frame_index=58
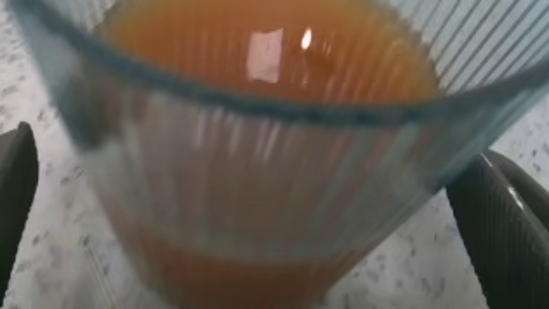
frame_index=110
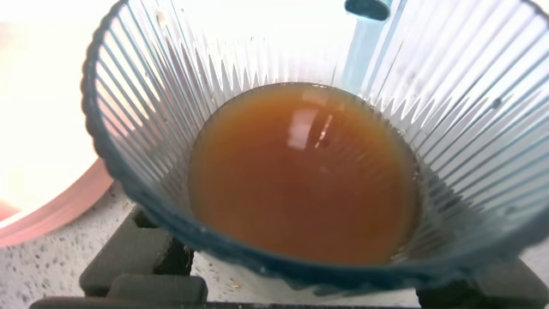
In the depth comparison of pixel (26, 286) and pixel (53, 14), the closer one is pixel (26, 286).
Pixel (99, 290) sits 6.4 centimetres from the camera.
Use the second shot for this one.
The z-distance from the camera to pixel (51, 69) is 23.3 centimetres.
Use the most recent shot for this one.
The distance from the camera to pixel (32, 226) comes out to 13.2 centimetres.
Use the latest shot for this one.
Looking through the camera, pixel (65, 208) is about 14.3 centimetres away.
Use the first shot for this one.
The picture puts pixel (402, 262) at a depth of 16.3 centimetres.
